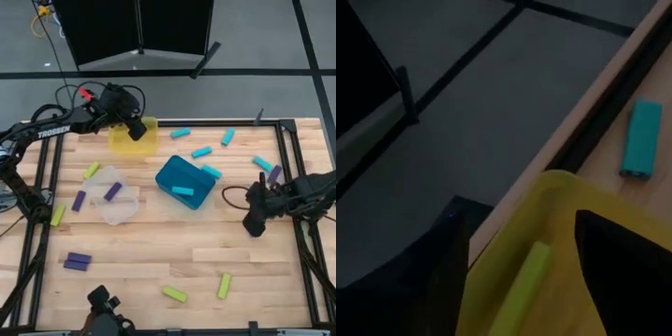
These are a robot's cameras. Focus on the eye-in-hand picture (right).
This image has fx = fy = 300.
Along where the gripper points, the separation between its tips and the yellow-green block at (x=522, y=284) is 7.6 centimeters.
